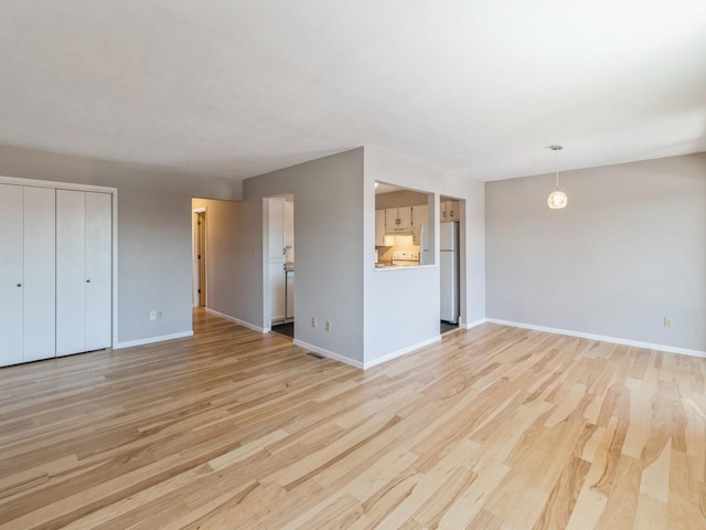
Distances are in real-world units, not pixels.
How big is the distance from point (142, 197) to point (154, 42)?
3460mm

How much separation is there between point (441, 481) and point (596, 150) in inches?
163

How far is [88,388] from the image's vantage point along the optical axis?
331 cm

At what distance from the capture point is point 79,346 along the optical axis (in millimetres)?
4328

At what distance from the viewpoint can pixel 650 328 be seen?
4.55m

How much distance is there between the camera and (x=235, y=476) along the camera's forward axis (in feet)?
6.72

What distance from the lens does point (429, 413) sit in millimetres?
2812

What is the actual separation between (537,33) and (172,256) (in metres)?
5.08

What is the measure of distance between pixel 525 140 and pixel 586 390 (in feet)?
8.57

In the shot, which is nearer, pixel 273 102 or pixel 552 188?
pixel 273 102

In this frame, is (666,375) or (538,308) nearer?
(666,375)

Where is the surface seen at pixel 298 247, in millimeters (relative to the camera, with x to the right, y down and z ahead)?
(-748, -234, 4652)

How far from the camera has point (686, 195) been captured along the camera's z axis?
426 centimetres

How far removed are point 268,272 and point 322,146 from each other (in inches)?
97.4

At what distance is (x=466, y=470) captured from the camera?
210cm

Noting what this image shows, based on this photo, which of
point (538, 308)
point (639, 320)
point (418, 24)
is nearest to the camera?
point (418, 24)

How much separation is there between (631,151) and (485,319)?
3271mm

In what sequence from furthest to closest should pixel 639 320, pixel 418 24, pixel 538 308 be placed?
pixel 538 308 > pixel 639 320 > pixel 418 24

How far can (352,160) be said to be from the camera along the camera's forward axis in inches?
154

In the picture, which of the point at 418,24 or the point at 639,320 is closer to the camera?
the point at 418,24

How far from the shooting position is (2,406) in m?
2.92

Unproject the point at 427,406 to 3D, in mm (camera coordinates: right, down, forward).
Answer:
(641, 1220, 2924)

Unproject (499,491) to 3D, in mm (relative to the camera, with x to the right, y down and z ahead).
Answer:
(828, 1284, 1924)
